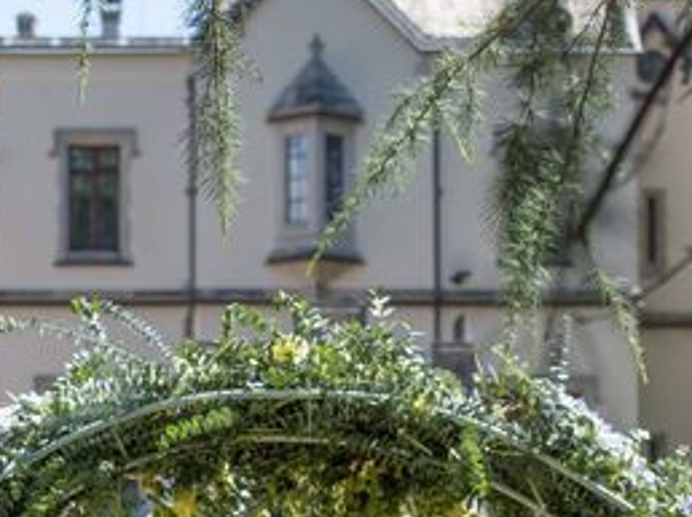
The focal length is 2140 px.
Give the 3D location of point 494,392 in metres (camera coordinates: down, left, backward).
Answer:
(0.36, -0.40, -5.80)

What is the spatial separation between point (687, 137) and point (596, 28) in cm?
108

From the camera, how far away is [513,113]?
396 centimetres

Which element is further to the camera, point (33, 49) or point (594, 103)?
point (33, 49)

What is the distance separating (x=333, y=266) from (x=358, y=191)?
1203 inches

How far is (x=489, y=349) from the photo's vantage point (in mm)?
3973

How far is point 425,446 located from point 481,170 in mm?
1883

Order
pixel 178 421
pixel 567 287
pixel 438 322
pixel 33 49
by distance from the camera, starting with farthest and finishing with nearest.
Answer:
pixel 33 49 → pixel 438 322 → pixel 178 421 → pixel 567 287

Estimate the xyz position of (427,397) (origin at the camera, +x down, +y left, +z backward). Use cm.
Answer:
(38, -22, -575)

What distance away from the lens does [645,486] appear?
586 cm

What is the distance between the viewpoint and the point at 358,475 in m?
5.98

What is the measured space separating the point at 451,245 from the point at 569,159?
29906 millimetres

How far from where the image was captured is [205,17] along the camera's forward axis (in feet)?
11.1

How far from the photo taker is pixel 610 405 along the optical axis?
116ft

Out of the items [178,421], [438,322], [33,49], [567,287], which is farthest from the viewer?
[33,49]

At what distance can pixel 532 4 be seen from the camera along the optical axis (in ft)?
13.0

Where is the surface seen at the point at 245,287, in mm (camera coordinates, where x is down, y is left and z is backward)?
(503, 1714, -36416)

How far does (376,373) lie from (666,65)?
6.97 ft

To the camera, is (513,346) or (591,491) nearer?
(513,346)

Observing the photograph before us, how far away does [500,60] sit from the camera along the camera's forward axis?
4.00 metres

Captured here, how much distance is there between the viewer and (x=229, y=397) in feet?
18.9

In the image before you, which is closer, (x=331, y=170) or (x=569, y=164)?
(x=569, y=164)

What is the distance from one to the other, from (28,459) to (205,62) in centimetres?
255
